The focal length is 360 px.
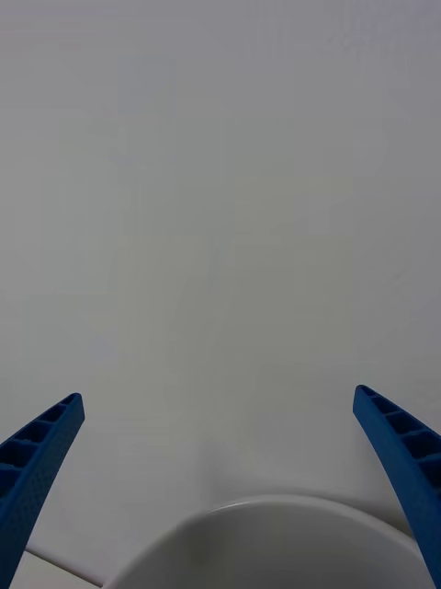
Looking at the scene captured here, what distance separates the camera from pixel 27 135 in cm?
28.5

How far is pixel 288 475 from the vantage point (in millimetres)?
210

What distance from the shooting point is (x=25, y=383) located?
33.8 centimetres

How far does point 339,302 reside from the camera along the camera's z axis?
7.07 inches

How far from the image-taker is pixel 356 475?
0.619 feet

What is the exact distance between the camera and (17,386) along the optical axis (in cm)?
34.5
